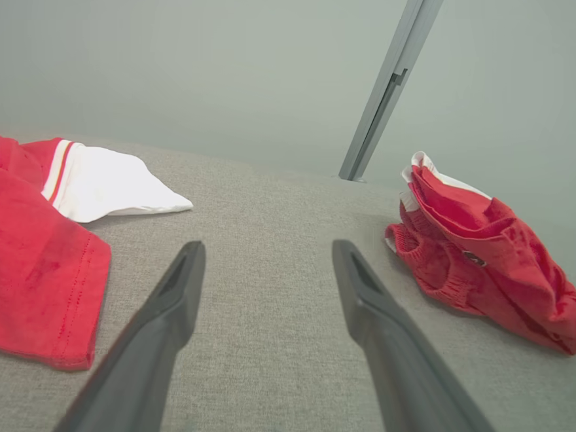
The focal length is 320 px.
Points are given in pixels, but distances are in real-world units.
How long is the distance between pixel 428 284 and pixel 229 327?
0.175 metres

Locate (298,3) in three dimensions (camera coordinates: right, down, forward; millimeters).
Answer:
(20, -380, 564)

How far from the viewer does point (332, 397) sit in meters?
0.196

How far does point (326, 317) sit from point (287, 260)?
0.196ft

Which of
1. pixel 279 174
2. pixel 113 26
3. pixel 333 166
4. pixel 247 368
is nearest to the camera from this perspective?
pixel 247 368

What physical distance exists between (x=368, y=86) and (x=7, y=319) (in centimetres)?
68.4

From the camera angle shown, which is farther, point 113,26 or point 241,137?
point 241,137

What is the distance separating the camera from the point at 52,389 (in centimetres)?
15.8

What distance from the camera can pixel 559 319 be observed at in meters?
0.244

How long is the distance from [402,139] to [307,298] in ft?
2.053

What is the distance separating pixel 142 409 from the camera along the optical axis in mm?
60

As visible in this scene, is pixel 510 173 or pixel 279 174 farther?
pixel 510 173

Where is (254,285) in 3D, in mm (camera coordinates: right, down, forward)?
(-25, 53, 245)

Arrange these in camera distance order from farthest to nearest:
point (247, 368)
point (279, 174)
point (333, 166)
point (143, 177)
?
point (333, 166) → point (279, 174) → point (143, 177) → point (247, 368)

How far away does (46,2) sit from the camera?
19.57 inches

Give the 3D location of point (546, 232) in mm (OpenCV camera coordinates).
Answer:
(401, 25, 509)

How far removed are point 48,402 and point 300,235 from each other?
218 millimetres

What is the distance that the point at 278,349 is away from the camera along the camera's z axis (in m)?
0.209

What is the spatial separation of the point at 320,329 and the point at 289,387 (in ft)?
0.155

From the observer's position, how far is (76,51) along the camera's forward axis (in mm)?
550

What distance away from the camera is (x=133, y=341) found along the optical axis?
0.068 meters

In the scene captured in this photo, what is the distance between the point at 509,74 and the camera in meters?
0.699

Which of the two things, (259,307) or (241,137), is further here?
(241,137)
